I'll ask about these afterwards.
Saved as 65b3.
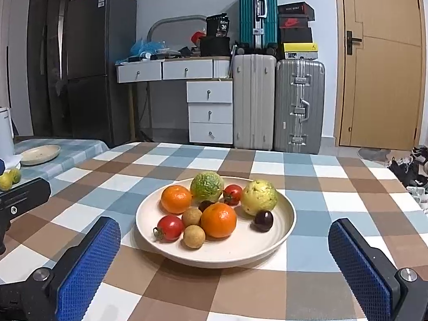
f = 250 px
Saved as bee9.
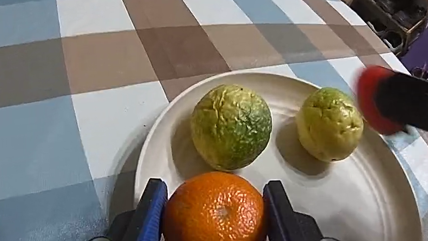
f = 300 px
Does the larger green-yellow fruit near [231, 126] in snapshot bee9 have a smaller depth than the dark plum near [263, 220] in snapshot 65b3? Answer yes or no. Yes
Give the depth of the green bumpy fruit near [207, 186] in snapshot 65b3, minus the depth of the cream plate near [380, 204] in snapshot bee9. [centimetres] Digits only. 15.0
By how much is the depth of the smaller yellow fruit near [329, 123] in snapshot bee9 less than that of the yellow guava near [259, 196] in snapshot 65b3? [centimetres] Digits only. 13.0
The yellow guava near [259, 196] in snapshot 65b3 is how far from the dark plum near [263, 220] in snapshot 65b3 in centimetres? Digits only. 3.2
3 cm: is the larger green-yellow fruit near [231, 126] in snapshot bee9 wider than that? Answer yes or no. Yes
